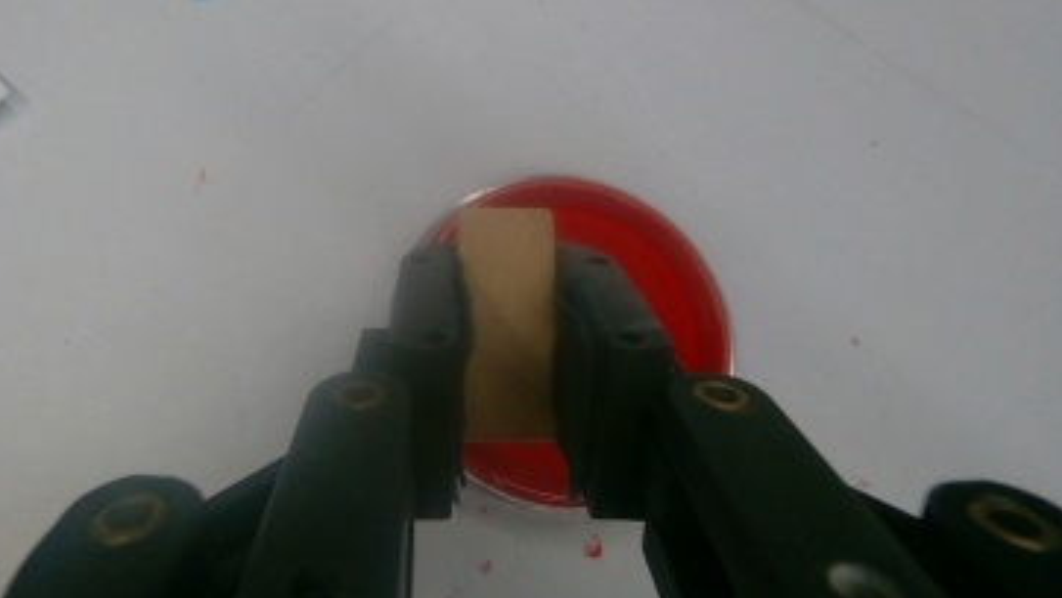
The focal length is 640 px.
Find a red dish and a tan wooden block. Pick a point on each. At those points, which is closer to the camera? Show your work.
Red dish: pixel (667, 294), depth ≈ 15.0 cm
Tan wooden block: pixel (506, 309), depth ≈ 9.8 cm
Comparison: 9.8 < 15.0
Closer: tan wooden block
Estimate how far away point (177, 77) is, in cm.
17.0
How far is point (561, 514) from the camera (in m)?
0.146
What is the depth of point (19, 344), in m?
0.147
